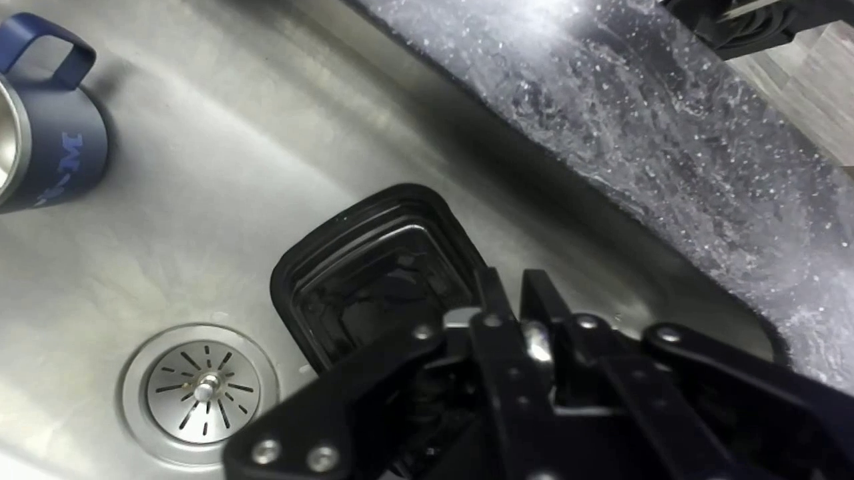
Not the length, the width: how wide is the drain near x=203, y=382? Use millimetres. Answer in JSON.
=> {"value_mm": 85}
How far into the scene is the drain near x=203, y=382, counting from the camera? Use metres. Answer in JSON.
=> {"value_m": 0.391}
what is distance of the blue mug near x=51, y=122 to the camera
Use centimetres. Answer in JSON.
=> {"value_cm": 27.8}
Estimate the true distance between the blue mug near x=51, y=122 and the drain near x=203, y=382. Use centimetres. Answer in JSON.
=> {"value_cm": 21.5}
